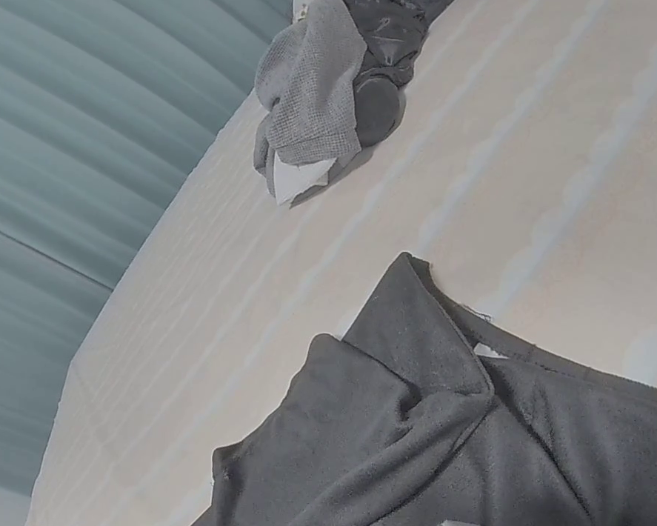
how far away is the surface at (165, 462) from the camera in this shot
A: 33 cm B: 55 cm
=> A
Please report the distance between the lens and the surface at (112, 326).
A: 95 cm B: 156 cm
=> A
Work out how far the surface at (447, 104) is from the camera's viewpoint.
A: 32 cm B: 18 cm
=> A
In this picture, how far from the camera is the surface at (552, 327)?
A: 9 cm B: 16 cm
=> B
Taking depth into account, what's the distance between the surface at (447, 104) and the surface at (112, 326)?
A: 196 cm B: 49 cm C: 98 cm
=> C
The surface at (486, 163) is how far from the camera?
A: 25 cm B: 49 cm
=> A
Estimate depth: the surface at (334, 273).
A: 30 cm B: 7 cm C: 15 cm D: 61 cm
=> A
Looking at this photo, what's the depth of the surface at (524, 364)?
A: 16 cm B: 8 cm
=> A
